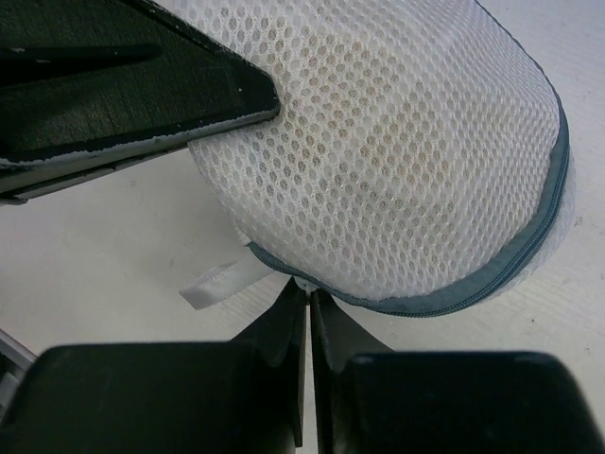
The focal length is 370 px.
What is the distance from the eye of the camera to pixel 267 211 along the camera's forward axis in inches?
4.35

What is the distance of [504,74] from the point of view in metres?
0.136

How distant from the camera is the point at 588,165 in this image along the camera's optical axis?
230mm

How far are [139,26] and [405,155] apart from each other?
0.266ft

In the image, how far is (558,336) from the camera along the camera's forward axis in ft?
0.727

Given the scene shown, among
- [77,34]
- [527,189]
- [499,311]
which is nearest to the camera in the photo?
[77,34]

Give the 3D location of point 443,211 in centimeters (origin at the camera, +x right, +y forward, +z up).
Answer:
(4.3, 12.0, 0.7)

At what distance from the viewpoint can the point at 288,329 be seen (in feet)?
0.304

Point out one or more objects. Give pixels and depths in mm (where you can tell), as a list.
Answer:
- zip (529, 251)
- bag (397, 151): 115 mm

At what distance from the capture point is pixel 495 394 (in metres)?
0.032

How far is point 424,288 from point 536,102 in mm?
88

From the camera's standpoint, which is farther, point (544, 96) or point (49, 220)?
point (49, 220)

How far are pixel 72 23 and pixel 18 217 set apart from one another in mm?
271

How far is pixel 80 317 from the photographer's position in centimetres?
27.2

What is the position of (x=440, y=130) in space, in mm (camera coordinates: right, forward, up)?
(42, 119, 33)

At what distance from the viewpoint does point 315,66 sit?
10.9 centimetres

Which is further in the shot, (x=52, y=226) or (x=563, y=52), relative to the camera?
(x=52, y=226)

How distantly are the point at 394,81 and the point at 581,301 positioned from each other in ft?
0.644
